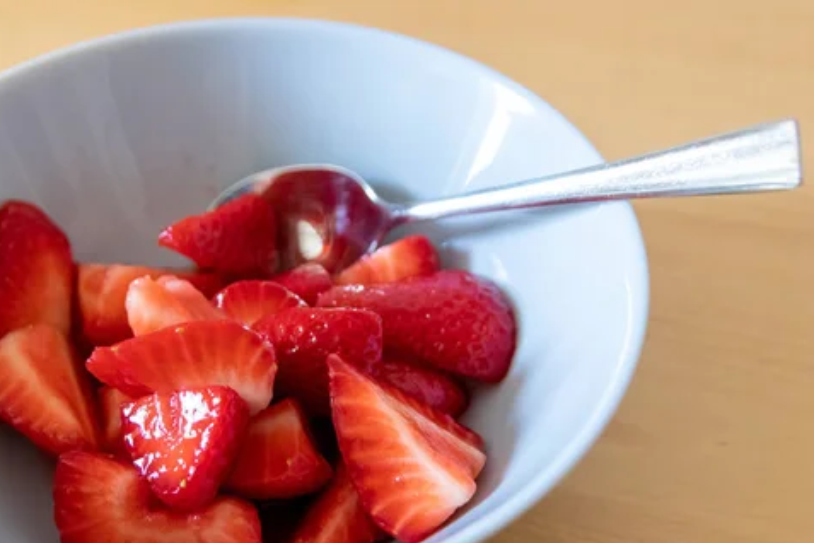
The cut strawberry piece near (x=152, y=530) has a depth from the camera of 26.2 cm.
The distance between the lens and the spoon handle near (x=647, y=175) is 27.5 cm.
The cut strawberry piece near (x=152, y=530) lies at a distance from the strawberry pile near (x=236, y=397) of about 2.8 cm.
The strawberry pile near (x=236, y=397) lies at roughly 26.5 cm from the camera.
